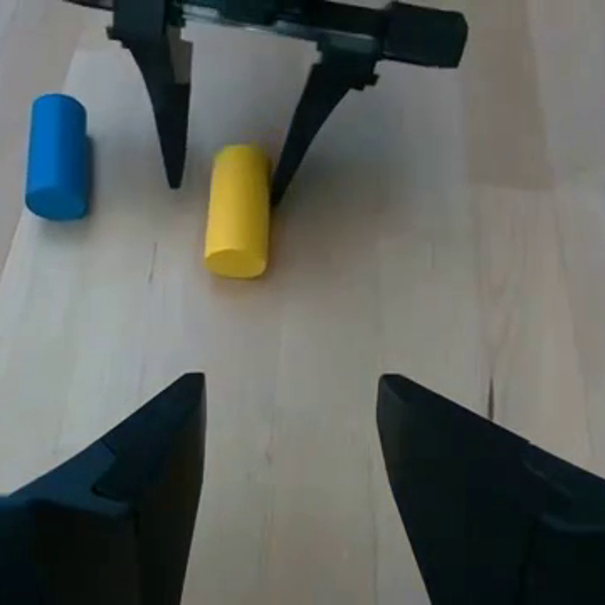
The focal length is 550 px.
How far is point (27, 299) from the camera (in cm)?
26.5
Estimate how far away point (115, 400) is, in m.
0.246
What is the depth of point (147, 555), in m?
0.065
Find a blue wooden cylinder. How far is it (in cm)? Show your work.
Position in the image: (57, 155)
Edges: (58, 94), (58, 220)
Apparent size = 220 - 94 = 126 px
Real size: about 6.7 cm
Depth = focal length * real size / apparent size = 550 * 6.7 / 126 = 29.2 cm
